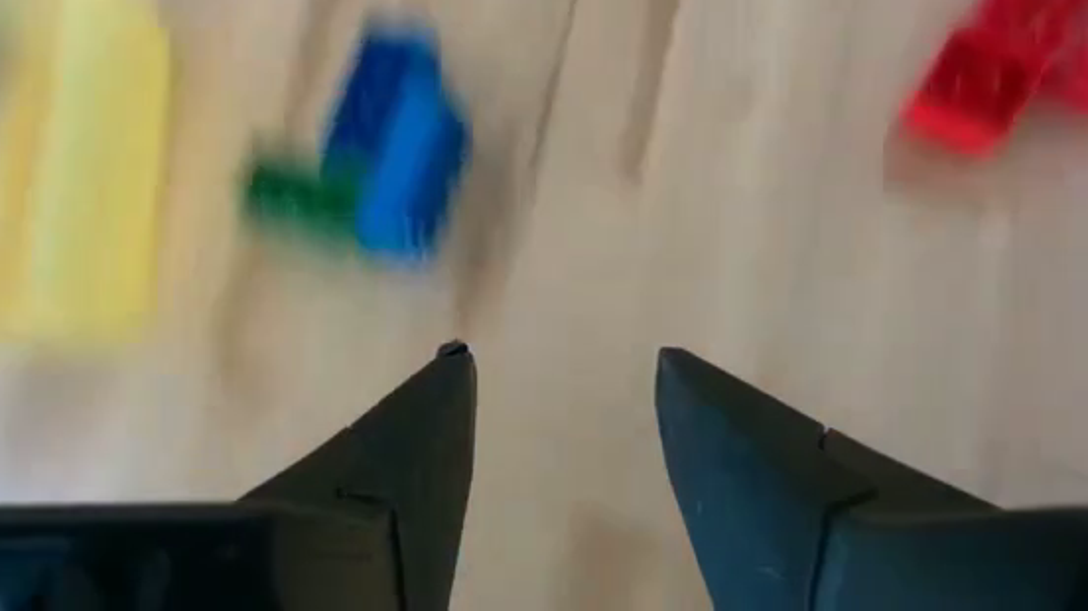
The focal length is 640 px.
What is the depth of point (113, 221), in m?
0.284
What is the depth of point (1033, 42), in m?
0.209
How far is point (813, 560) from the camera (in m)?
0.061
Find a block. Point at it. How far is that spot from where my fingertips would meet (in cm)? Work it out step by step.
Where the fingertips would meet: pixel (569, 373), depth ~ 11.0 cm
Block: pixel (970, 99), depth ~ 21.3 cm
Forward = object depth - fingertip depth = 21.3 - 11.0 = 10.3 cm
Right of the fingertips ~ 14.5 cm
Down from the fingertips ~ -7.4 cm
Straight-line distance = sqrt(forward**2 + right**2 + down**2) = sqrt(10.3**2 + 14.5**2 + (-7.4)**2) = 19.3 cm
